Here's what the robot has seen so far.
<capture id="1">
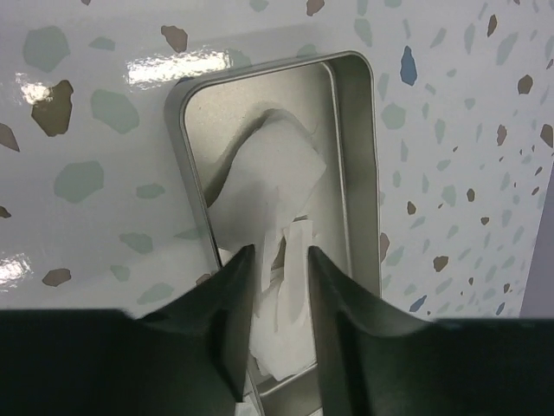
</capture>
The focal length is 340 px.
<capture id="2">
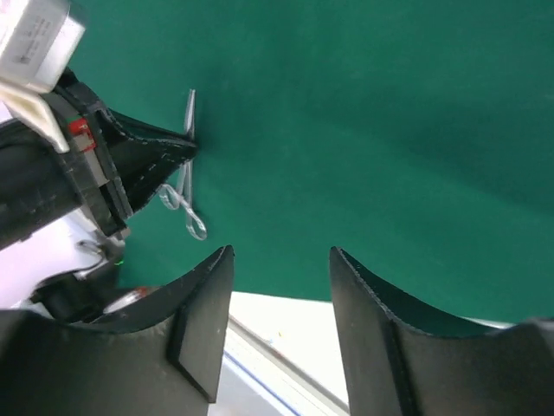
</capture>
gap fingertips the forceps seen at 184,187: 22 cm
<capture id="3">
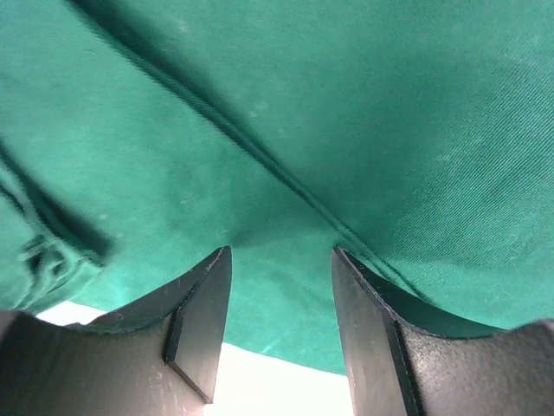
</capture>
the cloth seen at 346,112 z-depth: 11 cm
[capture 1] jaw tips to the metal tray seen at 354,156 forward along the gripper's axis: 6 cm
